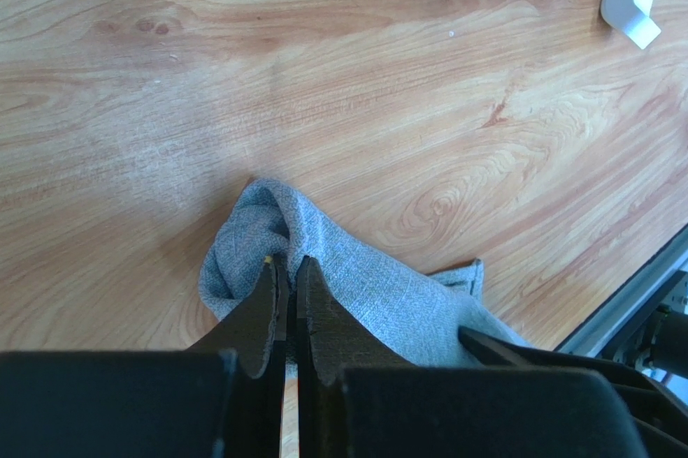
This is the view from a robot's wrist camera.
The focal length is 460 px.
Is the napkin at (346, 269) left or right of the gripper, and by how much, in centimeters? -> 2.0 right
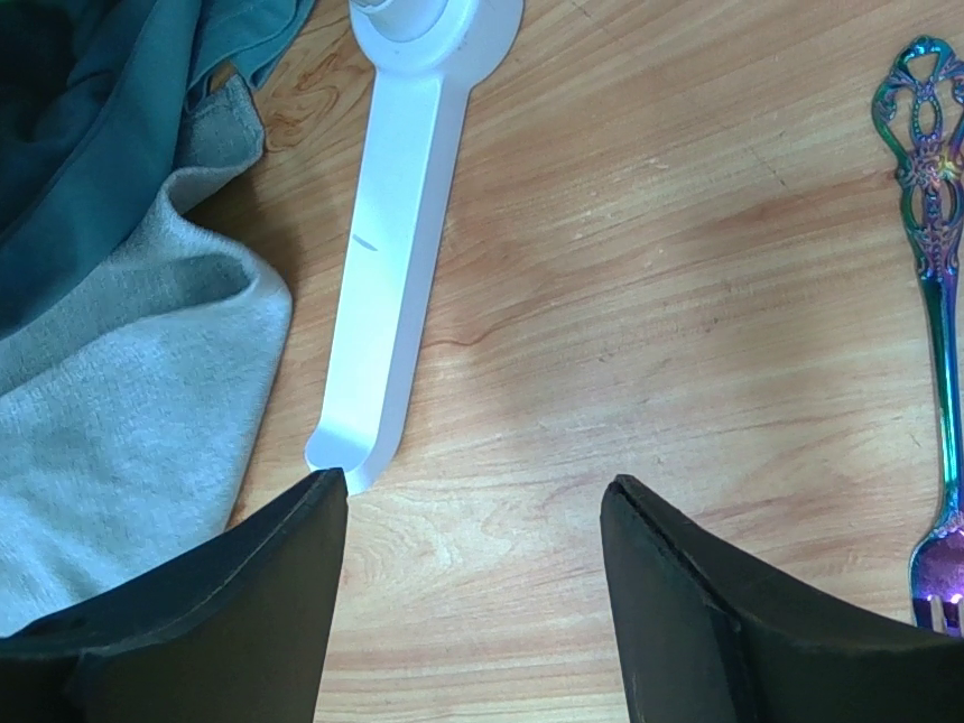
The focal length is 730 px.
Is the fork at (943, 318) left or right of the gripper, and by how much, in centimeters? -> 13.5 right
